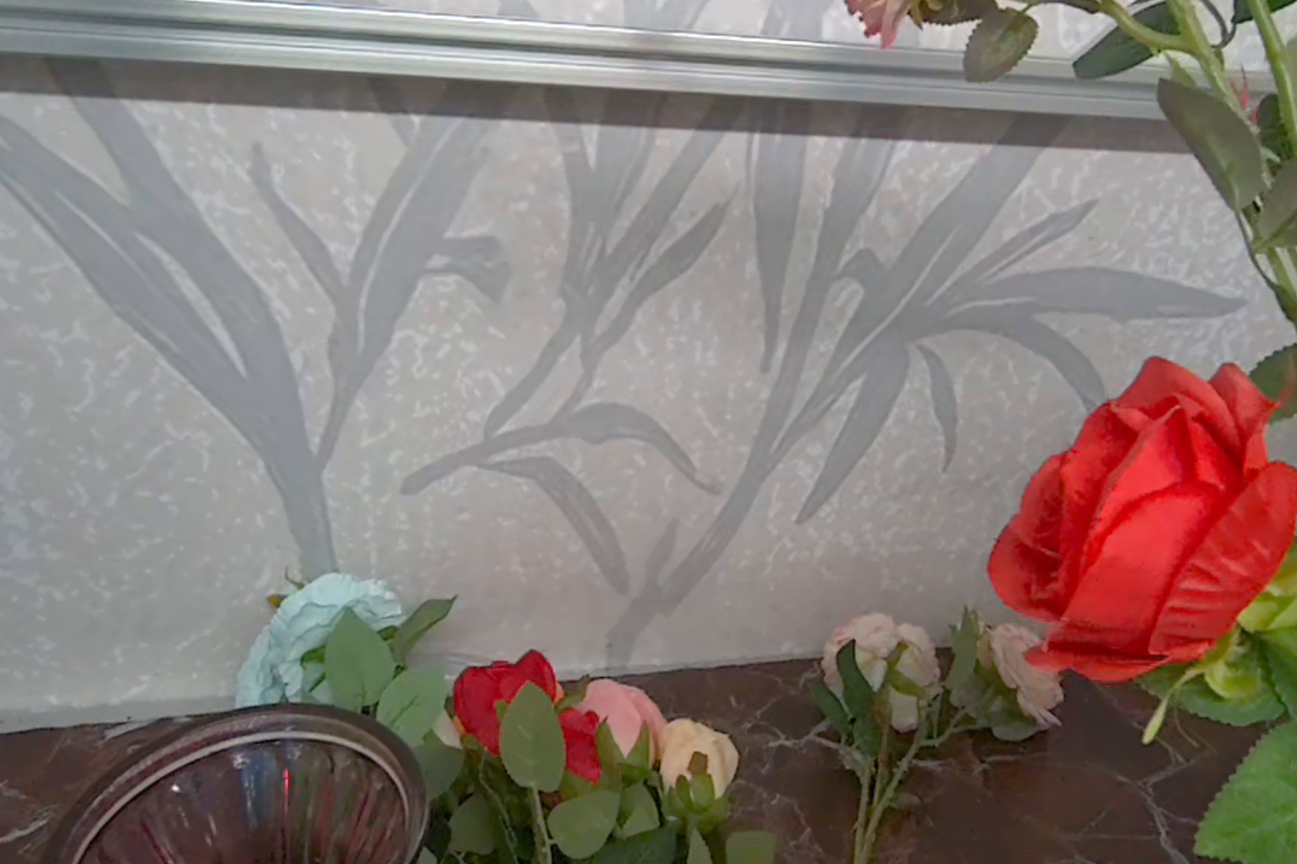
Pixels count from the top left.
If the camera had to dodge the red rose at [1151, 532], which way should it dodge, right or left?
=> left
If someone blew on the red rose at [1151, 532] from the side facing the middle of the photo, which way would it drift in the image, left or right?
=> right
